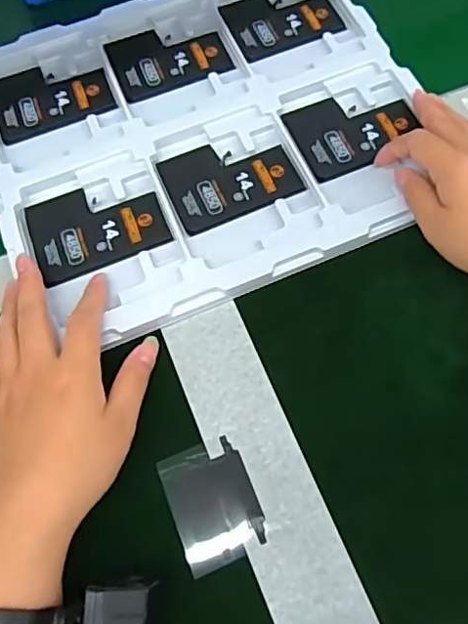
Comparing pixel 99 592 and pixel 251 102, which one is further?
pixel 251 102

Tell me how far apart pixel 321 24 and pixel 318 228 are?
202 mm

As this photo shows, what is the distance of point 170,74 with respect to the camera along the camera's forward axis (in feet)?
1.482

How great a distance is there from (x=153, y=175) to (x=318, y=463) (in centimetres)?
23.0

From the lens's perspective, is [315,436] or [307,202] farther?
[307,202]

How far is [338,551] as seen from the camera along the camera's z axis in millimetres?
325

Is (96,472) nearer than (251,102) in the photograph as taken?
Yes

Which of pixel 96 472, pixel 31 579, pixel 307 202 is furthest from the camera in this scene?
pixel 307 202

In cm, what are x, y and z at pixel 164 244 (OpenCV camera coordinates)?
(-4.8, -4.7, 39.2)

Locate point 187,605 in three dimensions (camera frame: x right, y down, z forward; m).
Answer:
(-0.025, 0.159, 0.320)

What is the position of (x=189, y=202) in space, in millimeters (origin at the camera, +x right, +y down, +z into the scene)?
(-32, -78, 401)

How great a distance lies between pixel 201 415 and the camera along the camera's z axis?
1.163ft

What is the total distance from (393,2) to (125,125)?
534mm

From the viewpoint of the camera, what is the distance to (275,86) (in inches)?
16.90

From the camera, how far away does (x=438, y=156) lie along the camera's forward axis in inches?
13.54

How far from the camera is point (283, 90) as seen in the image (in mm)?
429

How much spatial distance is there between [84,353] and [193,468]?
3.68 inches

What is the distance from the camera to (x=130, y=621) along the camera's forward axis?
28.7 cm

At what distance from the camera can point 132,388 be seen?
1.125 feet

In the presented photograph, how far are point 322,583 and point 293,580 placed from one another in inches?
0.63

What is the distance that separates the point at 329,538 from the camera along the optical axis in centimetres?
32.7

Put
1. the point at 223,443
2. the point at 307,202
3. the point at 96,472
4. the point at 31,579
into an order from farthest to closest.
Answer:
the point at 307,202, the point at 223,443, the point at 96,472, the point at 31,579

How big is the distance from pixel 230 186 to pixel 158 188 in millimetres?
52
